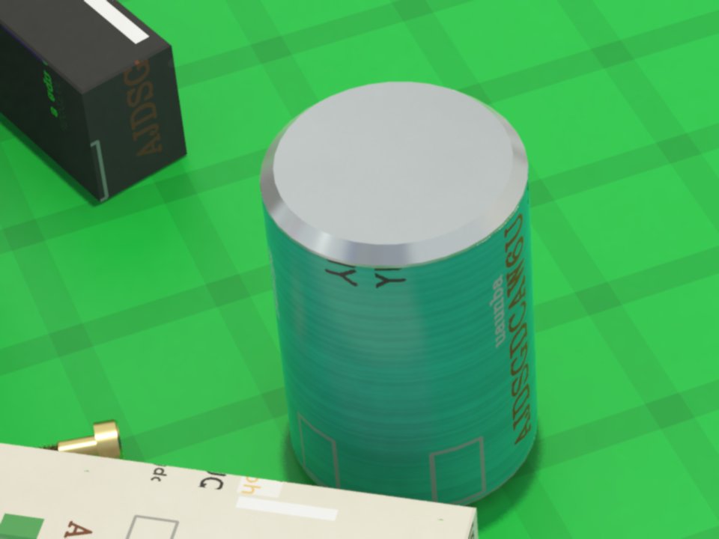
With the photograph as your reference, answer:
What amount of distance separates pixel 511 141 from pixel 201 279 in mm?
161

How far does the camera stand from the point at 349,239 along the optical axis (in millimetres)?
811

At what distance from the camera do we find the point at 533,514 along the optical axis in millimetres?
883

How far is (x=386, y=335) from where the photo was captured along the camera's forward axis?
32.59 inches

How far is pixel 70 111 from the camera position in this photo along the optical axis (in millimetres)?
971

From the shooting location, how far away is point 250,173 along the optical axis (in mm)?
996

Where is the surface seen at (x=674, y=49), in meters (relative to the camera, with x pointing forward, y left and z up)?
(1.026, -0.106, 0.074)

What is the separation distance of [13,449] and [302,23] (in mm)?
248

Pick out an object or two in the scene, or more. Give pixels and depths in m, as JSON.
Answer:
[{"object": "can", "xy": [404, 291], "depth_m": 0.816}]

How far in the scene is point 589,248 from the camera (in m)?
0.960

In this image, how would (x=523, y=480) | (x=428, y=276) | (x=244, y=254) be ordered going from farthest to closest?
(x=244, y=254) → (x=523, y=480) → (x=428, y=276)

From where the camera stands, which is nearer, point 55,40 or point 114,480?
point 114,480

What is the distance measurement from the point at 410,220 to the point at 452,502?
10.4 centimetres

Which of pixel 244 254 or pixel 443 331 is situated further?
pixel 244 254

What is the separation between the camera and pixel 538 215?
0.972 m

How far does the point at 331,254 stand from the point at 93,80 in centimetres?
17.5

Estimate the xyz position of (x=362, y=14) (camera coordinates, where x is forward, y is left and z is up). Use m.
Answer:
(1.050, -0.001, 0.088)

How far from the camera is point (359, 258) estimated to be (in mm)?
810
